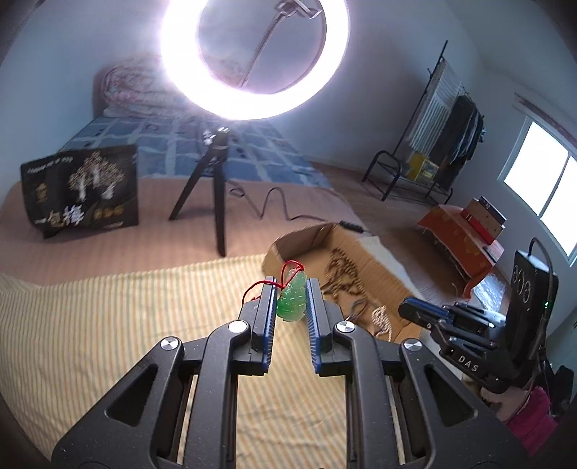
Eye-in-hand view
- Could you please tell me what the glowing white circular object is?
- A ring light
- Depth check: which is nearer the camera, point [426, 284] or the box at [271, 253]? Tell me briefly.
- The box at [271, 253], I think.
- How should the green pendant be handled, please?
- Gently, holding its red cord
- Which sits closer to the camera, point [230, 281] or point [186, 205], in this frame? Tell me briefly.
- That's point [230, 281].
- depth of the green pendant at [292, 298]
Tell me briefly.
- Estimated at 12.2 centimetres.
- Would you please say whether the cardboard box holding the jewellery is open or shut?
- Open
